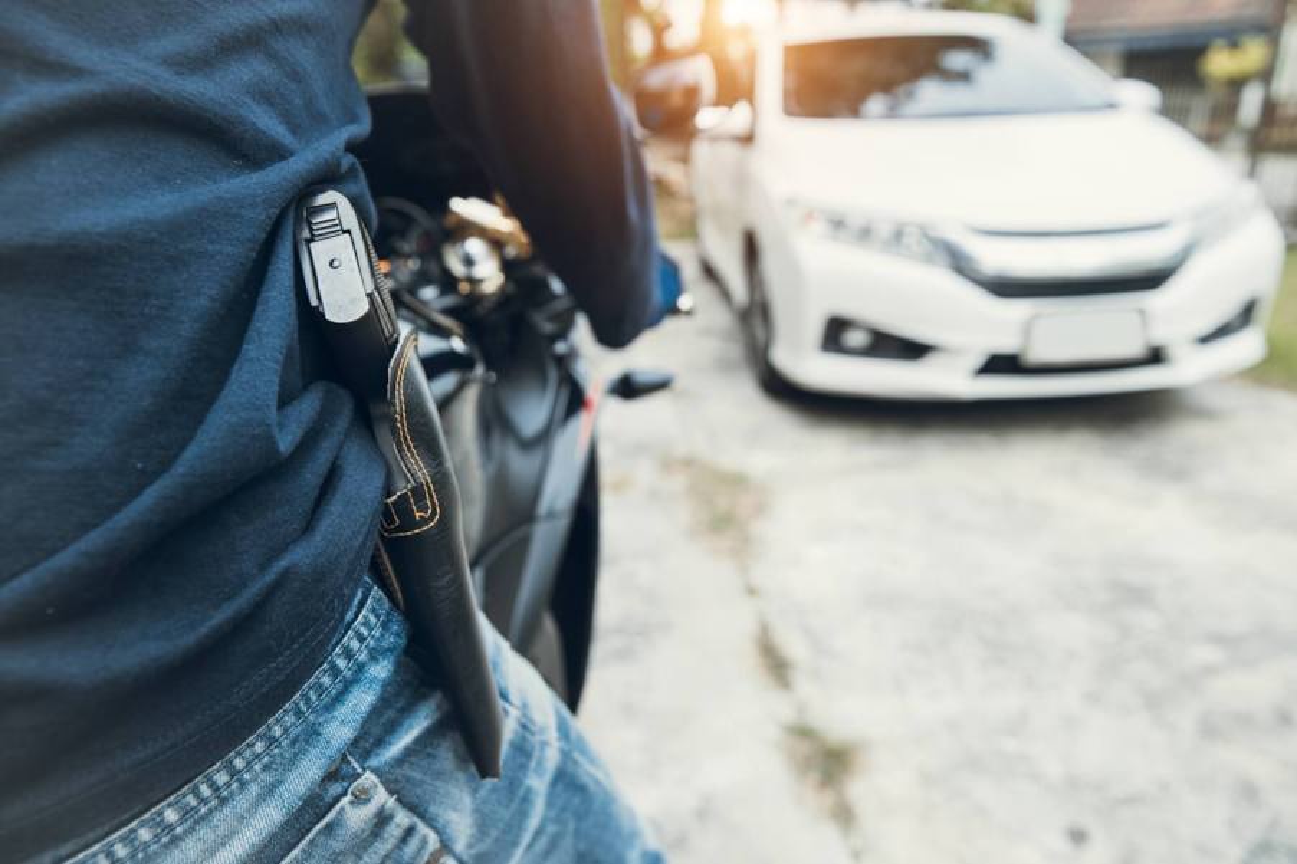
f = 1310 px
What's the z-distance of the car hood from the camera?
4.3m.
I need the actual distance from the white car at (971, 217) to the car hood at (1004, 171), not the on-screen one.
0.3m.
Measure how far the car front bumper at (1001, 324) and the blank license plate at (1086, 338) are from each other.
0.3m.
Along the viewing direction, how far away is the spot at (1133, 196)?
4.2m.
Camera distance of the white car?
4.1m.
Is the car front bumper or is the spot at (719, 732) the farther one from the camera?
The car front bumper.
